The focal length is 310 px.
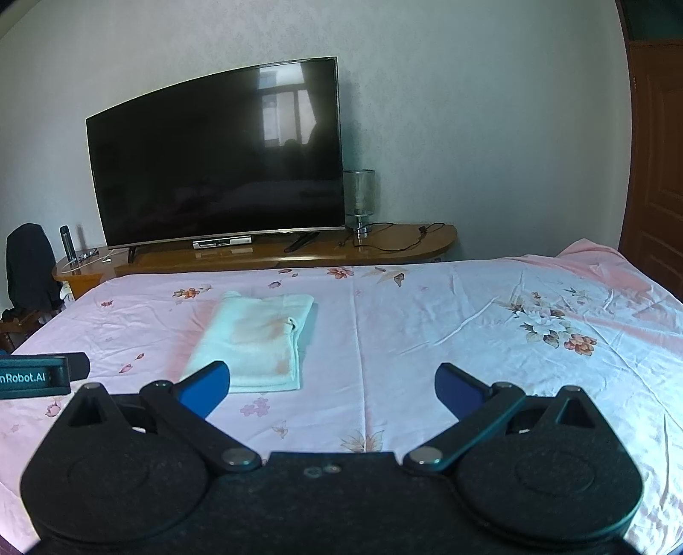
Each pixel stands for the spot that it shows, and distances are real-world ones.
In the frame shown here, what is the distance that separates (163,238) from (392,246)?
100.1 cm

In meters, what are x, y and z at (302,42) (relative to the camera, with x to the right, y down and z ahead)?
(-0.138, -1.115, 1.119)

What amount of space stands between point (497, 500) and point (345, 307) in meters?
0.606

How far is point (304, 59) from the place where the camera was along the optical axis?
3.131 feet

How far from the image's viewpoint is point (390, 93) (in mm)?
1206

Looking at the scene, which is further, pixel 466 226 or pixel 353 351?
pixel 466 226

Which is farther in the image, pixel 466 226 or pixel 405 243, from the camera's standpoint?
pixel 466 226

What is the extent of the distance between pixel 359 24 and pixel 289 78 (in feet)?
1.674

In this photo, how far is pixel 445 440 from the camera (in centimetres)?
6.1

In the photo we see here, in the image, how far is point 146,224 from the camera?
1246 millimetres

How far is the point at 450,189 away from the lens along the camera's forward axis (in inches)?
53.57

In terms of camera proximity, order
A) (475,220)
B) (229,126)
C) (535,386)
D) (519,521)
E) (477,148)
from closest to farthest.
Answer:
1. (519,521)
2. (535,386)
3. (229,126)
4. (477,148)
5. (475,220)

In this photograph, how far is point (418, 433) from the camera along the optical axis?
0.352 metres

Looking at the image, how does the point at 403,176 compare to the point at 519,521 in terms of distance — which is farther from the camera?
the point at 403,176

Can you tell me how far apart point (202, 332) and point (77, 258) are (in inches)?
59.10

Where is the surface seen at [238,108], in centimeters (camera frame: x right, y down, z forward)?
(-36.1, -68.7, 103.6)

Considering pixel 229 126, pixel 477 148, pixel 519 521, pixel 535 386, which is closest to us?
pixel 519 521

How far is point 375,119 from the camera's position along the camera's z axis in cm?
126.4

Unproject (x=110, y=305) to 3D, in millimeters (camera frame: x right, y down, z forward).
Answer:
(-583, 45, 681)

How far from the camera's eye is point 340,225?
4.068 feet

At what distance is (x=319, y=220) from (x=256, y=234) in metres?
0.300

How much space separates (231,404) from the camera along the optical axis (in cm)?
40.9

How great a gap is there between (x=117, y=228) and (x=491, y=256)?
1858 millimetres
